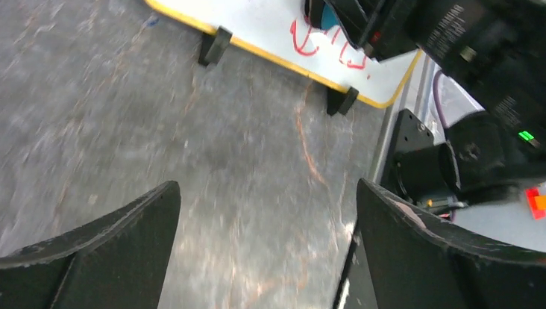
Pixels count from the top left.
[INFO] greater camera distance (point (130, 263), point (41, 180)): Point (41, 180).
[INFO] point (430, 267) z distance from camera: 8 cm.
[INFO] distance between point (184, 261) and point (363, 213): 15 cm.
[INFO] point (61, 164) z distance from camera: 21 cm.
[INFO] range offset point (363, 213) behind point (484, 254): 7 cm.
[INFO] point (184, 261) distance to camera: 24 cm.
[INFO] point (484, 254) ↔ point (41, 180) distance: 24 cm.
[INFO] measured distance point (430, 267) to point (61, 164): 22 cm.
